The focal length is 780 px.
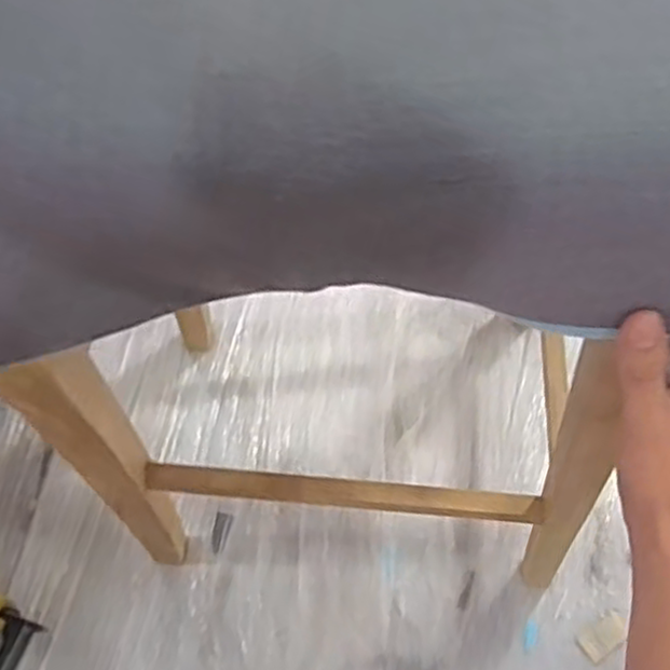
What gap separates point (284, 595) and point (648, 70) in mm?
741

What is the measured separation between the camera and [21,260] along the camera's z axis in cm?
34.7

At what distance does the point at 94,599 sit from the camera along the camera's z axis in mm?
913

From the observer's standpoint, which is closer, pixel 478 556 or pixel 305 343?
pixel 478 556

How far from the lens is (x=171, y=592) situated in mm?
906

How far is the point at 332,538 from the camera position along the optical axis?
908 mm

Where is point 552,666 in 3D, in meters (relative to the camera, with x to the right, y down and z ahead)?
(0.243, 0.371, 0.811)

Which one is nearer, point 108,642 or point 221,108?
point 221,108

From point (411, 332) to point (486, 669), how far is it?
1.412ft

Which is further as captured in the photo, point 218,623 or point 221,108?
point 218,623

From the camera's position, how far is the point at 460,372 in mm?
996

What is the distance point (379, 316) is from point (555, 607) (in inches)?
16.93

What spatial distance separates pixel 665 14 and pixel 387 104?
0.359 feet

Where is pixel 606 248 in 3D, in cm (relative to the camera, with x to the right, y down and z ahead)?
(11.0, -3.4, 30.8)

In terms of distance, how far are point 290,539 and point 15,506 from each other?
12.79 inches

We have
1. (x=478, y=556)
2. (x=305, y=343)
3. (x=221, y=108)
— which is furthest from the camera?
(x=305, y=343)

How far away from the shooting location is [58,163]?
312mm

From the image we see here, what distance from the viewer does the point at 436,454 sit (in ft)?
3.096

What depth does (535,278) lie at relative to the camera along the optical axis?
328 millimetres

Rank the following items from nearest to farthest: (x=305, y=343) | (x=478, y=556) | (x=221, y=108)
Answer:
(x=221, y=108) < (x=478, y=556) < (x=305, y=343)

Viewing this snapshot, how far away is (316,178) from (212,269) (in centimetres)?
7.3

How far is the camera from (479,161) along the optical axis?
0.960 ft

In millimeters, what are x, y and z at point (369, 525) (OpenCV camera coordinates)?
(44, 227, 910)
